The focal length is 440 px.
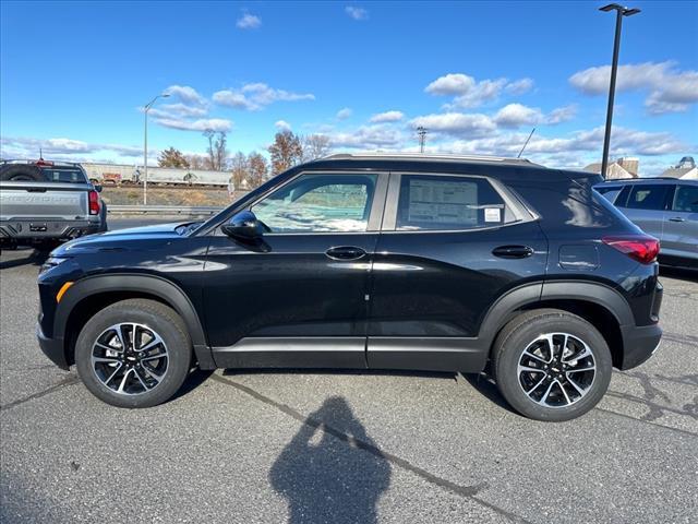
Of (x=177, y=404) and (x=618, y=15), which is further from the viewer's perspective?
(x=618, y=15)

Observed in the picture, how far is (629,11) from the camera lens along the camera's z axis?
13109 mm

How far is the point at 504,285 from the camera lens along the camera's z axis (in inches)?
116

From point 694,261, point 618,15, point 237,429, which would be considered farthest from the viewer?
point 618,15

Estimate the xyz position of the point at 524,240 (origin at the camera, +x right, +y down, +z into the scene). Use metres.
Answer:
(1.19, -0.14, 2.97)

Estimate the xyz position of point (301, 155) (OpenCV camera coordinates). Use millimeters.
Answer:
(-6497, -14563, 59719)

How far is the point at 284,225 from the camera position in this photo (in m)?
3.13

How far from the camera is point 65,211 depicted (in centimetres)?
712

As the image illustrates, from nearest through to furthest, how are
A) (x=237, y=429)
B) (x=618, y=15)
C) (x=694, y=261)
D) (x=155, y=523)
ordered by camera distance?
1. (x=155, y=523)
2. (x=237, y=429)
3. (x=694, y=261)
4. (x=618, y=15)

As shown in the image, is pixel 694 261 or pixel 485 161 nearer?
pixel 485 161

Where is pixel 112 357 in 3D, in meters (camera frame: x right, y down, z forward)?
(-1.70, 0.69, 3.14)

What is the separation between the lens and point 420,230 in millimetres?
3051

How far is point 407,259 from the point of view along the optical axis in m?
2.97

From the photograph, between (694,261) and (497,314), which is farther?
(694,261)

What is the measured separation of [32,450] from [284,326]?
5.60ft

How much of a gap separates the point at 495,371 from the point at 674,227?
6759 mm

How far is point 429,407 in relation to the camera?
3.25 metres

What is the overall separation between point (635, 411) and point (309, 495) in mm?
2533

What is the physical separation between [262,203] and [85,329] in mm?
1540

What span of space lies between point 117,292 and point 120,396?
0.77 metres

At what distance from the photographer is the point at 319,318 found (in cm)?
307

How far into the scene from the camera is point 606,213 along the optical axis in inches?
121

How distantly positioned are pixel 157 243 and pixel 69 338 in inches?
39.1
